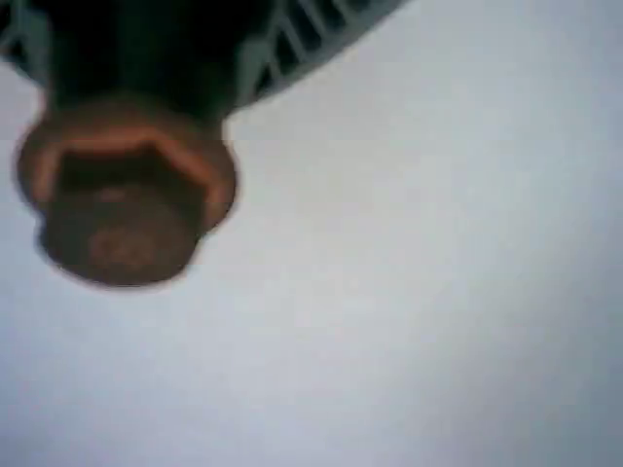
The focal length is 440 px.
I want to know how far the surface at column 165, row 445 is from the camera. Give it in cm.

19 centimetres

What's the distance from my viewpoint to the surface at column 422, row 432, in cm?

20 centimetres

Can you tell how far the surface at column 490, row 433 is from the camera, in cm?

20 centimetres

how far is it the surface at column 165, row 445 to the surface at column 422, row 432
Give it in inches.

4 inches

